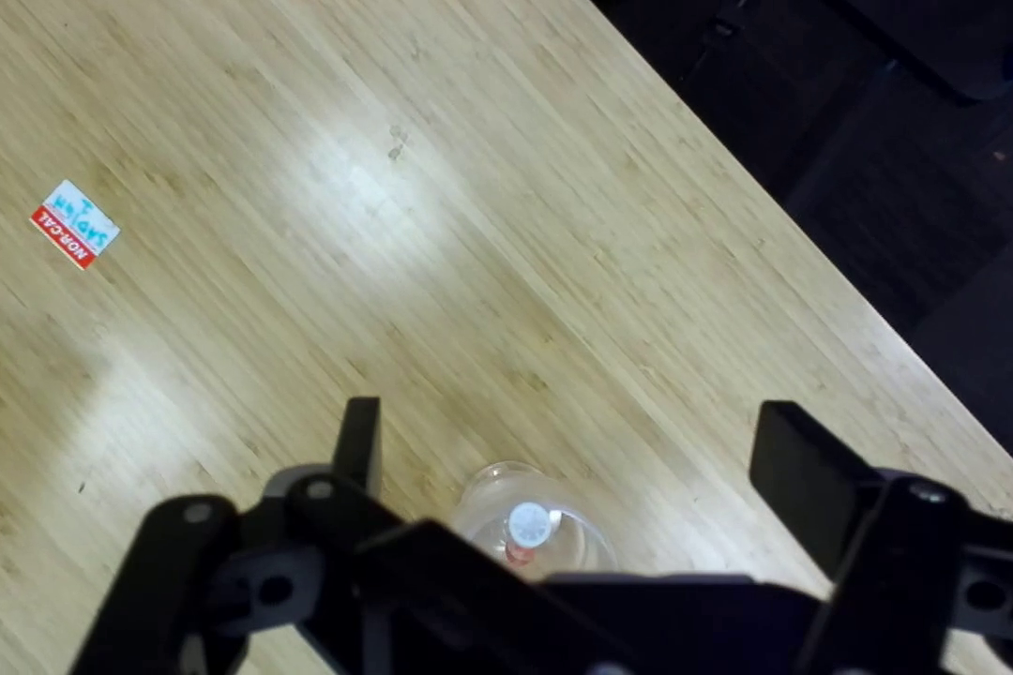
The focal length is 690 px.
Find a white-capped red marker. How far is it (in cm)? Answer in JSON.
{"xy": [530, 525], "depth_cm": 29.5}
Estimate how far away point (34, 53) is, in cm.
45.3
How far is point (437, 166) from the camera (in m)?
0.450
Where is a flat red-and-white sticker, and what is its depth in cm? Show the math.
Pixel: (75, 225)
Edges: (46, 197), (103, 252)
Apparent span = √((103 - 46)² + (252 - 197)²) = 79 px
True span ≈ 5.2 cm
Depth = focal length · true span / apparent span = 690 · 5.2 / 79 = 45.4 cm
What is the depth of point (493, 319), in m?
0.451
